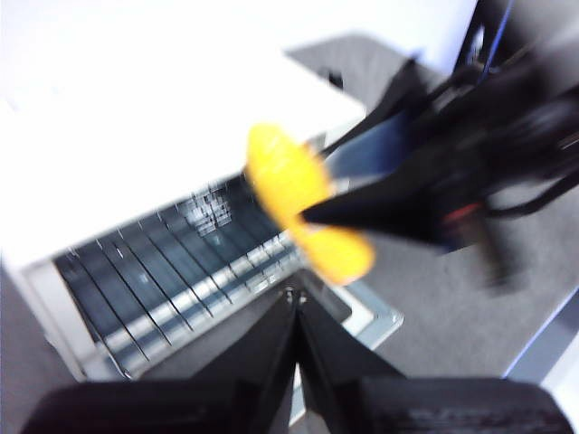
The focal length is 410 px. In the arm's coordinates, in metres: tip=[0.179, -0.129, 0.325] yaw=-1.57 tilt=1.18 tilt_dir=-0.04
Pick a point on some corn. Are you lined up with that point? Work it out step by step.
Corn: pixel (288, 172)
Going straight down, the gripper lands: below the image
Gap right in the image ≈ -0.002 m
Gap up in the image ≈ 0.117 m
Image right, in the arm's axes = (cos(yaw), sin(yaw)) = (cos(-1.57), sin(-1.57)) = (0.001, -1.000)
Image up, in the arm's axes = (-sin(yaw), cos(yaw)) = (1.000, 0.001)
Move = gap right * image right + gap up * image up = -0.002 * (0.001, -1.000) + 0.117 * (1.000, 0.001) = (0.117, 0.002) m
Goal = tip + move = (0.179, -0.129) + (0.117, 0.002) = (0.296, -0.127) m
Distance to move = sqrt(0.117^2 + 0.002^2) = 0.117 m
Lined up (within 0.02 m)? 0.117 >= 0.02, so no
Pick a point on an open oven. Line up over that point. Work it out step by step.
Open oven: pixel (137, 118)
Going straight down, the gripper lands: below the image
Gap right in the image ≈ -0.144 m
Gap up in the image ≈ 0.285 m
Image right, in the arm's axes = (cos(yaw), sin(yaw)) = (cos(-1.57), sin(-1.57)) = (0.001, -1.000)
Image up, in the arm's axes = (-sin(yaw), cos(yaw)) = (1.000, 0.001)
Move = gap right * image right + gap up * image up = -0.144 * (0.001, -1.000) + 0.285 * (1.000, 0.001) = (0.285, 0.144) m
Goal = tip + move = (0.179, -0.129) + (0.285, 0.144) = (0.464, 0.015) m
Distance to move = sqrt(0.285^2 + 0.144^2) = 0.319 m
Lined up to begin with (within 0.02 m)? 0.319 >= 0.02, so no
